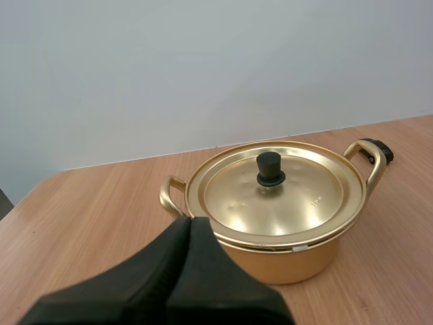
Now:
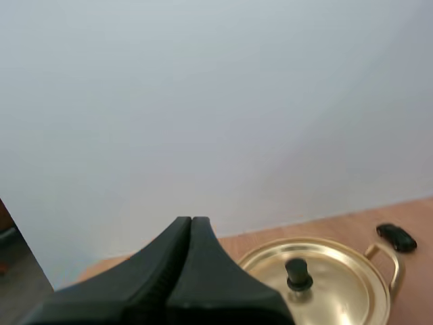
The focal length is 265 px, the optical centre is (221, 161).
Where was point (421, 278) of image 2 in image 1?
[392, 186]
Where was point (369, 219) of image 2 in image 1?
[348, 136]
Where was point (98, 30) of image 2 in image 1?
out of view
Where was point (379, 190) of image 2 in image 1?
[362, 107]
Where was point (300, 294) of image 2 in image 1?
[270, 189]
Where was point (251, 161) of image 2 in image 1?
[227, 65]
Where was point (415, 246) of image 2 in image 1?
[392, 159]
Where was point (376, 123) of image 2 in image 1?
[371, 27]
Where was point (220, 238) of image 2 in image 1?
[191, 153]
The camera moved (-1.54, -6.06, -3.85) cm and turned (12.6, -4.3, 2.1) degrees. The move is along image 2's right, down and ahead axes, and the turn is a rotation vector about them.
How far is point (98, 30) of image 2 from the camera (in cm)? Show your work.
Match in image 1: out of view, so can't triangulate
Depth by eye ≈ 41.4 cm
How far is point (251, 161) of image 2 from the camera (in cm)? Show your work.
Match in image 1: (227, 65)
Lens distortion: small
With the camera's turn undone = (227, 65) rotated by (-12.6, 4.3, -2.1) degrees = (244, 126)
Disparity in y = 126 − 161 = -35 px
Pixels from centre = 126 − 161 = -35 px
Depth = (focal length × move down − pixels from centre × move ahead) ÷ disparity = (265 × (-6.06) − (-35) × (-3.85)) ÷ (-35) = (-1605.9 − 134.75) ÷ (-35) = -1740.65 ÷ (-35) = 49.7 cm
